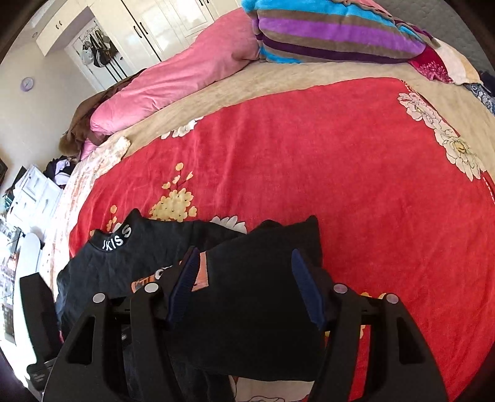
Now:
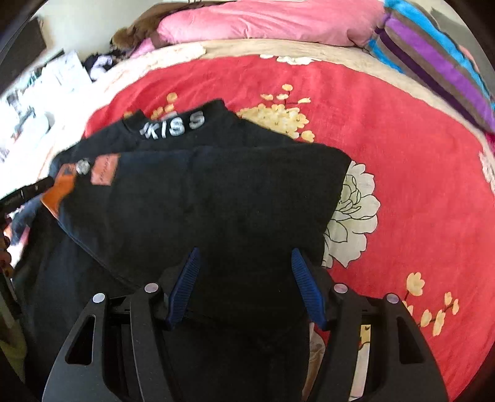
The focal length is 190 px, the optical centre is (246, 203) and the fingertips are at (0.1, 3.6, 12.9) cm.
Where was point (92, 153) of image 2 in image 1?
[81, 269]
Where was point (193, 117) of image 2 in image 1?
[124, 231]
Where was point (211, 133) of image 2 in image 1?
[136, 239]
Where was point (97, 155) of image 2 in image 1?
[85, 270]
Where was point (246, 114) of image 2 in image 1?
[155, 211]
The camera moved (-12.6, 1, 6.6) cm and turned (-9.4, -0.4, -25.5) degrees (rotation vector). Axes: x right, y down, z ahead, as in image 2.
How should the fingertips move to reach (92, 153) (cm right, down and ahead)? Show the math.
In image 1: (81, 269)
Lens distortion: too large to triangulate
Depth by eye: about 20.2 cm
Right of the camera: about -22.3 cm
Down from the camera: about -7.3 cm
Offset = (right, down, depth) - fingertips = (-22.3, -7.3, 20.2) - (0.1, 3.6, 12.9) = (-22.4, -10.9, 7.3) cm
Between the fingers? no
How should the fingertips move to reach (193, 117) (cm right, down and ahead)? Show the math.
In image 1: (124, 231)
Lens distortion: too large to triangulate
Depth by eye: about 19.0 cm
Right of the camera: about -5.8 cm
Down from the camera: about -9.5 cm
Offset = (right, down, depth) - fingertips = (-5.8, -9.5, 19.0) - (0.1, 3.6, 12.9) = (-5.9, -13.1, 6.1) cm
Between the fingers? no
